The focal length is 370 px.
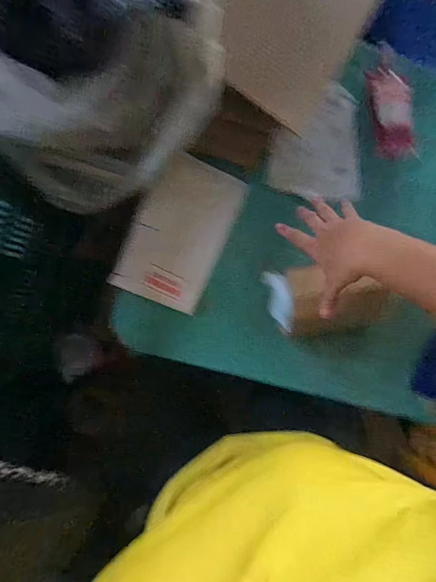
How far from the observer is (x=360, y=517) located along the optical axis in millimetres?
194

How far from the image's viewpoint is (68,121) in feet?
1.379

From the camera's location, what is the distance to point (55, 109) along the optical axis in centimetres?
40.5

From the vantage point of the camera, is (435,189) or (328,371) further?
(435,189)

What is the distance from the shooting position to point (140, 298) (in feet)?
1.827

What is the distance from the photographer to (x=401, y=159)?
63.7 cm

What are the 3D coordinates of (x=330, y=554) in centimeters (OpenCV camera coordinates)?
(5.6, 13.1, 18.2)

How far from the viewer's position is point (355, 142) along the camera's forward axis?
63.9 cm

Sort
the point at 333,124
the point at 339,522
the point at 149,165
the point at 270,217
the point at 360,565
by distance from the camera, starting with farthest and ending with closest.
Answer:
the point at 333,124
the point at 270,217
the point at 149,165
the point at 339,522
the point at 360,565

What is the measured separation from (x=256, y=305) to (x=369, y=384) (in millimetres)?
231

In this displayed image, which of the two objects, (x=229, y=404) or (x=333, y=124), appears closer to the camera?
(x=333, y=124)

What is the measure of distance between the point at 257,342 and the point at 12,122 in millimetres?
456

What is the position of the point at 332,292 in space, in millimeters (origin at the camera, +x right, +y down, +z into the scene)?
(145, 2, 464)

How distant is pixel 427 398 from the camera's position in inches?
23.93

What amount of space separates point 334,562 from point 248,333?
44.5 centimetres

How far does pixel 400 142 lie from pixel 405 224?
208mm

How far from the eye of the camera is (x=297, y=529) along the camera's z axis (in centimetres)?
20.1

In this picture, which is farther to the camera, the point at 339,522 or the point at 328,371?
the point at 328,371

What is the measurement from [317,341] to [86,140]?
1.503ft

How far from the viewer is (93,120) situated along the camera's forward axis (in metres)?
0.434

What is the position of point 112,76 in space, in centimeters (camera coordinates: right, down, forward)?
(-12.0, -24.3, 41.5)

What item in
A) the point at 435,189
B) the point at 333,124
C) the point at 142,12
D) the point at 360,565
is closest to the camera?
the point at 360,565

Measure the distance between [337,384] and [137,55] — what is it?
560 mm
